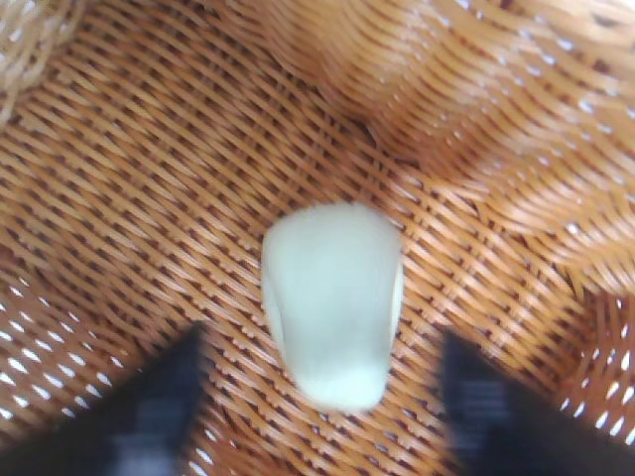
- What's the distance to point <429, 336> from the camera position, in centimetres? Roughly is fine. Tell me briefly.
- About 18 cm from the camera.
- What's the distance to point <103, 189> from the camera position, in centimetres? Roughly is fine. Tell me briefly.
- About 18 cm from the camera.
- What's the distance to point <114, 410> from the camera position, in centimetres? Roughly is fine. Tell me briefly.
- About 10 cm from the camera.
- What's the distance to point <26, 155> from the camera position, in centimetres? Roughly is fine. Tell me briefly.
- About 18 cm from the camera.
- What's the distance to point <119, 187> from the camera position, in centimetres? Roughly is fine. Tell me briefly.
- About 18 cm from the camera.
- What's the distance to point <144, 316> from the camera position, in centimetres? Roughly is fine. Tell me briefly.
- About 18 cm from the camera.
